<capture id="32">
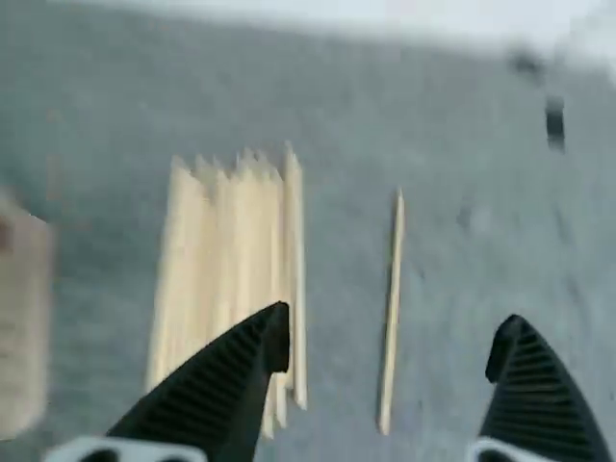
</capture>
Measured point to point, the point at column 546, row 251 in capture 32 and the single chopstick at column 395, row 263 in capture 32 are 14.2 cm apart.
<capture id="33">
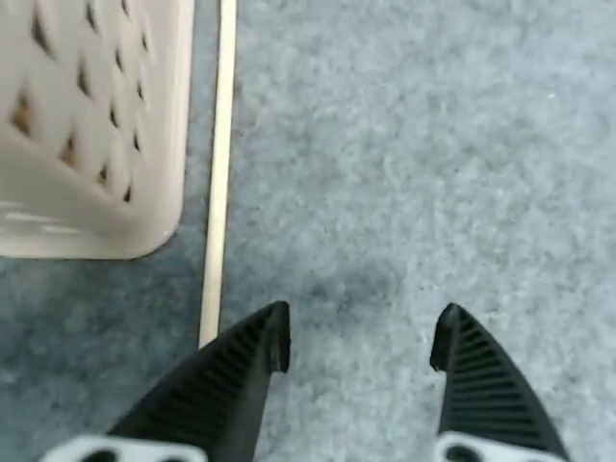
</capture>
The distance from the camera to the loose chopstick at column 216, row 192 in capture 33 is 14.9 cm.
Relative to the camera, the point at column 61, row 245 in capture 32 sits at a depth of 29.9 cm.
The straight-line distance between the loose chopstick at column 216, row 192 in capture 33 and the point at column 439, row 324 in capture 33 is 8.5 cm.
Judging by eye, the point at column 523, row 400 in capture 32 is 8.6 cm from the camera.
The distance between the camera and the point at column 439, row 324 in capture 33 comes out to 11.3 cm.
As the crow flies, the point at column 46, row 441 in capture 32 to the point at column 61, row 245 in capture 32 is 12.3 cm.
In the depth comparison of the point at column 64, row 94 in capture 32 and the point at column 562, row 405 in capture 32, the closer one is the point at column 562, row 405 in capture 32.
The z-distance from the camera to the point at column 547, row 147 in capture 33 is 15.8 cm.
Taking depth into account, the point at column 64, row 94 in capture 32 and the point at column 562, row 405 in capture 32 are 38.2 cm apart.
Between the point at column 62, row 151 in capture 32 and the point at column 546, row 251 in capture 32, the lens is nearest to the point at column 62, row 151 in capture 32.
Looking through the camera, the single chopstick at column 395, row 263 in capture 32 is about 34.7 cm away.
